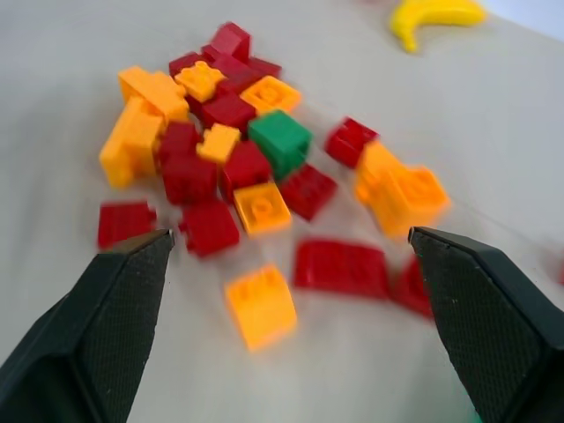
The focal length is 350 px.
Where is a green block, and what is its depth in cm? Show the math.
Position in the image: (283, 140)
Endpoints: (267, 114), (299, 165)
Span in pixels = sqrt((299 - 267)^2 + (165 - 114)^2) = 60 px
Real span ≈ 4.2 cm
Distance from the camera = focal length * real span / span in pixels = 350 * 4.2 / 60 = 24.5 cm
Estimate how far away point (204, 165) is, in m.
0.21
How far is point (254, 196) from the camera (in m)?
0.21
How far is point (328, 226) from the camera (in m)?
0.23
